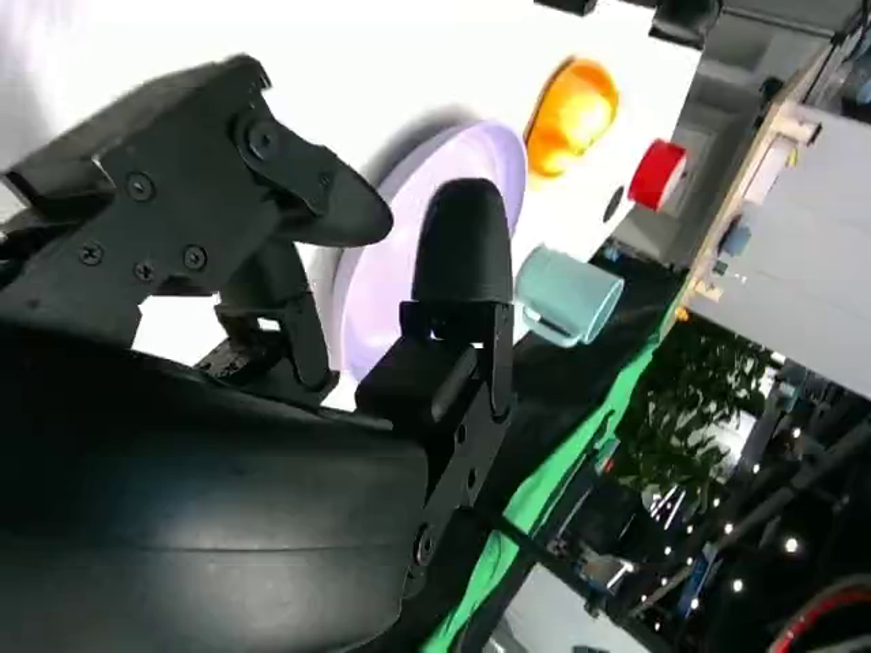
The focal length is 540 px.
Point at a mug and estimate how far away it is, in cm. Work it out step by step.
Pixel: (566, 295)
Edges: (544, 337), (580, 261)
Span in pixels = sqrt((580 - 544)**2 + (337 - 261)**2) = 84 px
Physical span ~ 8.9 cm
Depth = focal length * physical span / span in pixels = 540 * 8.9 / 84 = 57.2 cm
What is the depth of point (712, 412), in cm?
413.9
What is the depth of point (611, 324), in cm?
112.8
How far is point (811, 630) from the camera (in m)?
4.33
